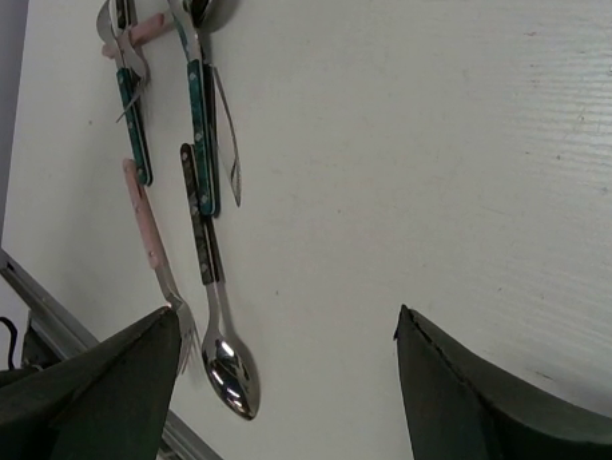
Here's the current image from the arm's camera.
What's the lateral misalignment of the spoon at (231, 377) relative to the jaws? Use cm. Answer in JSON. Count right as positive. Answer: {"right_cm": -4.8}
How far should you strafe to line up with the pale pink handle at (157, 257)? Use cm. Answer in JSON. Count right as positive. Answer: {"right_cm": -12.1}
How far does the hand have to reach forward to get level with the spoon at (231, 377)? Use cm. Answer in JSON. Answer: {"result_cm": 8.2}
How far in front of the tool tip does the pale pink handle at (157, 257) sit along the tool axis, ignoring sideways offset? Use cm. Answer in JSON. Answer: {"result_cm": 19.1}
